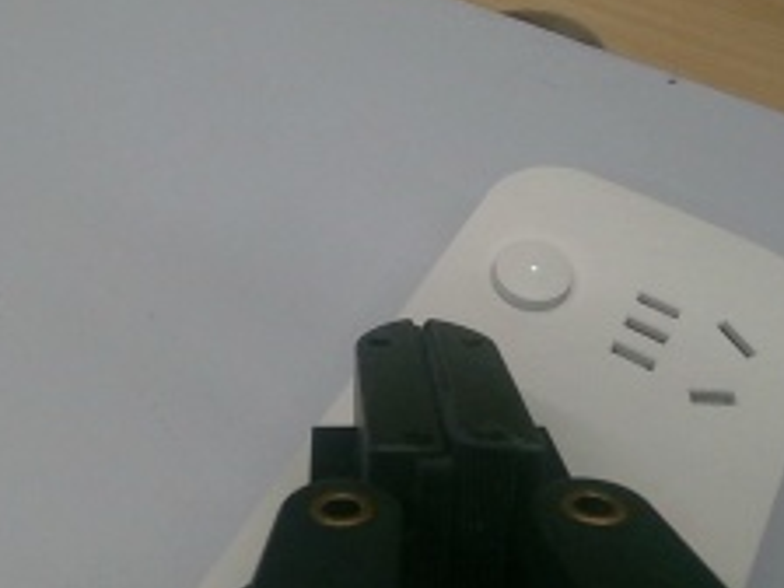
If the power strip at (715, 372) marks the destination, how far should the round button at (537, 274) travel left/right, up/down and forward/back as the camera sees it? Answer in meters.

0.028 m to the right / 0.017 m down / 0.009 m back

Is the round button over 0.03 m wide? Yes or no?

no

